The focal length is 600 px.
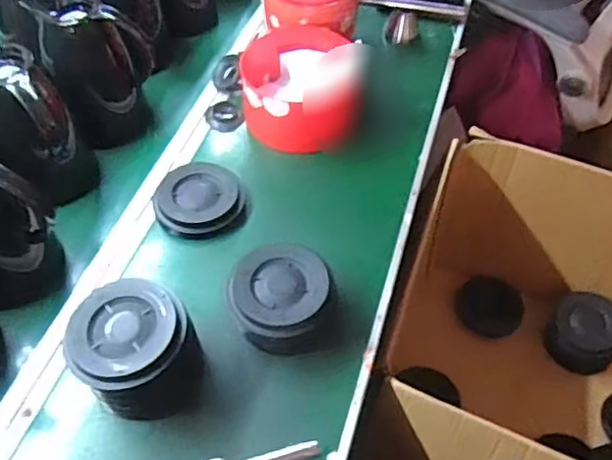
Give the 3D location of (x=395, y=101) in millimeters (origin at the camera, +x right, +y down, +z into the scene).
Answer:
(146, -210, 976)

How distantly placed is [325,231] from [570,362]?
566mm

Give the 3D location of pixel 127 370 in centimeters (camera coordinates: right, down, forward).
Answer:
(-17.4, 13.6, 58.3)

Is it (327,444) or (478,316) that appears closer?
(327,444)

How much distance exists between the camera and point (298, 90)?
0.921 metres

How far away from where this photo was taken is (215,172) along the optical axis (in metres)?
0.836

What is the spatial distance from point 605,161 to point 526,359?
27.69 inches

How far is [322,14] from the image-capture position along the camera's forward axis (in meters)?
0.936

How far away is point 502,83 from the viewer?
136.4 centimetres

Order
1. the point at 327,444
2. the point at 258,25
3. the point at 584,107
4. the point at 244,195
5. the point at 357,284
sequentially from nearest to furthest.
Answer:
the point at 327,444, the point at 357,284, the point at 244,195, the point at 258,25, the point at 584,107

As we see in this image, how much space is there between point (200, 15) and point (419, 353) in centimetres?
74.8

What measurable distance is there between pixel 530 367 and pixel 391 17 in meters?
0.691

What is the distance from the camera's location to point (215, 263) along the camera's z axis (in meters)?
0.794

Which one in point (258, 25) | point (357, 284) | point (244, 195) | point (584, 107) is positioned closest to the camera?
point (357, 284)

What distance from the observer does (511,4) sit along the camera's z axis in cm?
127.0

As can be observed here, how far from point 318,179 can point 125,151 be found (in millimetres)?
296

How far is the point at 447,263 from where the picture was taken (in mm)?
1179

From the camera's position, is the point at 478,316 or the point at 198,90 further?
the point at 478,316

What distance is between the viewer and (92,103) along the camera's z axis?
0.849 m

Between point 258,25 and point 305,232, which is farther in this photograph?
point 258,25

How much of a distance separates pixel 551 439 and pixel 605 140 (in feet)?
2.813

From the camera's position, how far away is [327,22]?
0.944 m

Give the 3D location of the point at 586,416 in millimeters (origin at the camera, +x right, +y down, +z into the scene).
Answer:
(483, 320, 1025)
